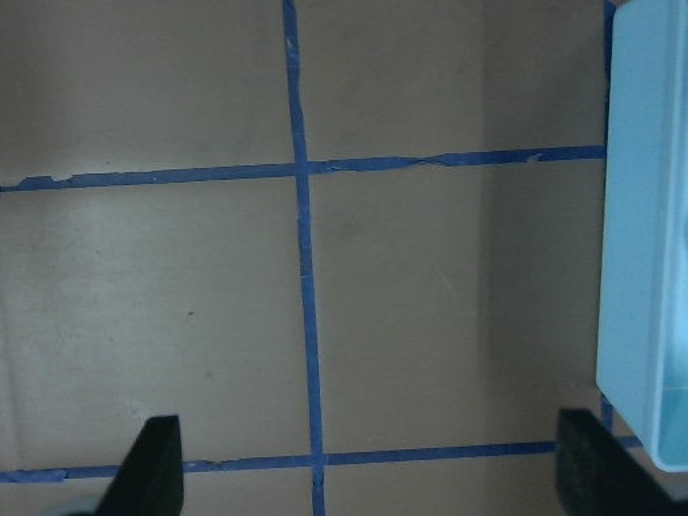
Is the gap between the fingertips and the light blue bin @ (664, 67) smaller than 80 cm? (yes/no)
Yes
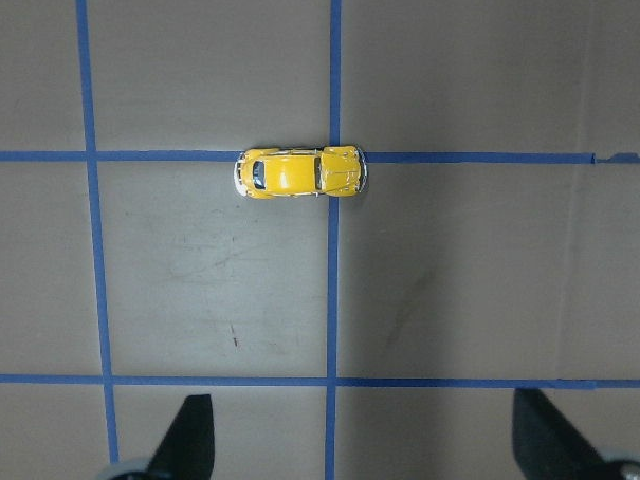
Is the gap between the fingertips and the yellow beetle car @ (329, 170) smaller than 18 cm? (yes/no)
No
